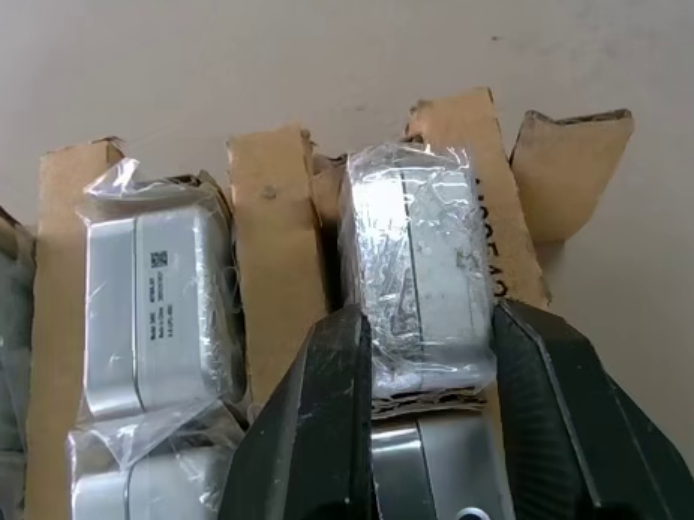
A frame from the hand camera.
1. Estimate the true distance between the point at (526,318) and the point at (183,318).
approx. 2.4 in
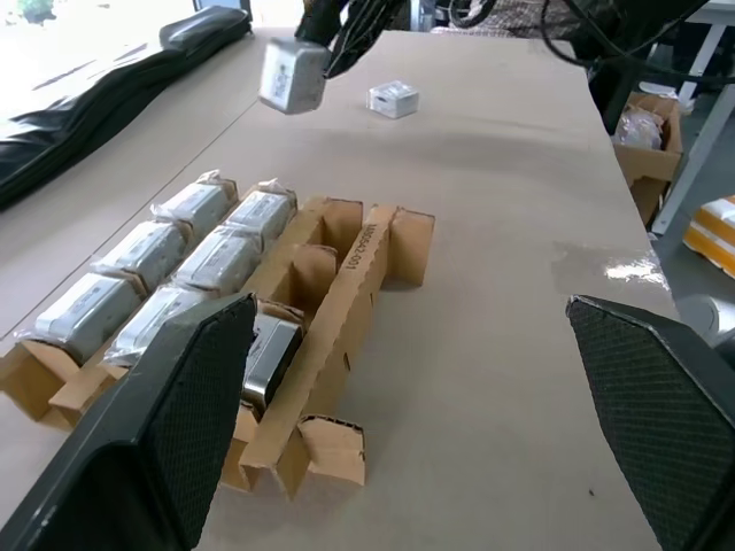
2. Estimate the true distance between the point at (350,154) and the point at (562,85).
approx. 11.9 in
